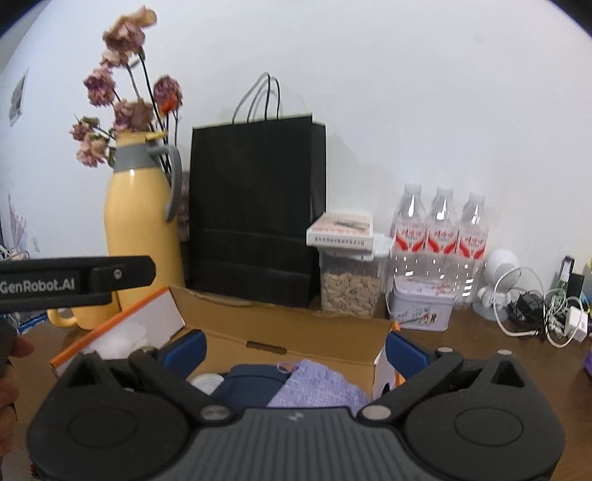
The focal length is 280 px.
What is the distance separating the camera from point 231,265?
0.51m

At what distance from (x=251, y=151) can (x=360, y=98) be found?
235 mm

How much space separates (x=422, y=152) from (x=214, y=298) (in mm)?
440

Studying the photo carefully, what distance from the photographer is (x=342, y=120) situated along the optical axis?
18.45 inches

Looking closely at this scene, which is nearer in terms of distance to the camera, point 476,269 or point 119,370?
point 119,370

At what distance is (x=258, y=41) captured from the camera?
17.57 inches

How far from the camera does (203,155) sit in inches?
18.37

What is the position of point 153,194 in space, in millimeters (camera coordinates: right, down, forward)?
(-230, -116, 388)

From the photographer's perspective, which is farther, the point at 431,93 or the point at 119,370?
the point at 431,93

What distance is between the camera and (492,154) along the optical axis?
398 millimetres

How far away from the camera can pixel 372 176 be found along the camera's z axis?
1.607 ft

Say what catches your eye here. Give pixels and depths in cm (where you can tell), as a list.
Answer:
- dark wooden table (481,344): 35.8 cm
- small printed tin (422,307): 39.9 cm
- open brown cardboard box (296,333): 34.4 cm
- dark blue case (248,385)
- small white round lid (207,381): 25.6 cm
- lilac knitted cloth pouch (318,385): 23.8 cm

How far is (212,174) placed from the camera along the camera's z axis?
47.2cm

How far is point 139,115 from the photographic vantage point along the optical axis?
38.0cm

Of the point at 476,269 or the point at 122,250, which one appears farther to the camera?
the point at 476,269

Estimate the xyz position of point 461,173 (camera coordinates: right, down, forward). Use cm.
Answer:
(31.0, -17.6, 43.3)

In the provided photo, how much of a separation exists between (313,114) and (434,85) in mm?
250

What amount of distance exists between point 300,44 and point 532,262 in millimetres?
668
